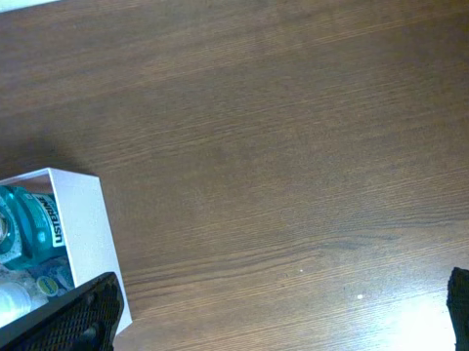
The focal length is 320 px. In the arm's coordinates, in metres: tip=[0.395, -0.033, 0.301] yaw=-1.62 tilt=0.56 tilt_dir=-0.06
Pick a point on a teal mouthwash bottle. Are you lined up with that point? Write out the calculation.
Teal mouthwash bottle: at (13, 227)
Going straight down, the gripper lands at: (272, 234)
Error right in the picture ≈ -0.229 m
Error up in the picture ≈ 0.010 m
Picture right, in the arm's axes = (cos(yaw), sin(yaw)) = (cos(-1.62), sin(-1.62)) = (-0.049, -0.999)
Picture up, in the arm's axes = (-sin(yaw), cos(yaw)) = (0.999, -0.049)
Move = error right × picture right + error up × picture up = -0.229 × (-0.049, -0.999) + 0.010 × (0.999, -0.049) = (0.021, 0.228) m
New position = tip + move = (0.395, -0.033) + (0.021, 0.228) = (0.416, 0.195) m
Length of the move = √(0.021² + 0.228²) = 0.229 m
Lined up (within 0.02 m)? 0.229 ≥ 0.02, so no
